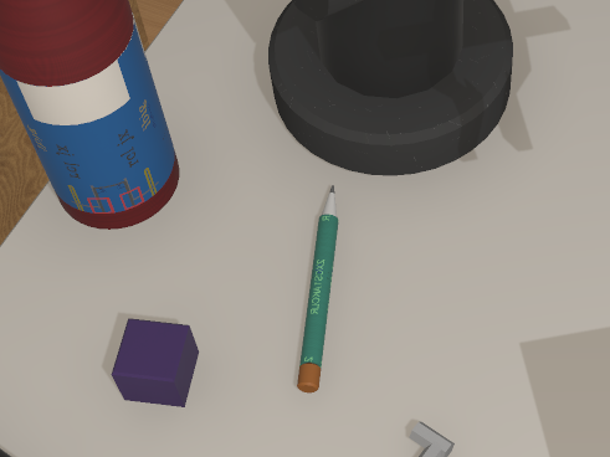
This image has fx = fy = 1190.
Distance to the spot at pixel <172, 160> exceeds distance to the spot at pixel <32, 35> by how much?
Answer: 116 millimeters
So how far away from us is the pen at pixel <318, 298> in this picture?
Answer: 588 millimeters
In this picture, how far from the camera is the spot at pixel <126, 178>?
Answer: 602 millimeters
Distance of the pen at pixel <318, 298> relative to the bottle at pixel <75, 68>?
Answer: 161 millimeters
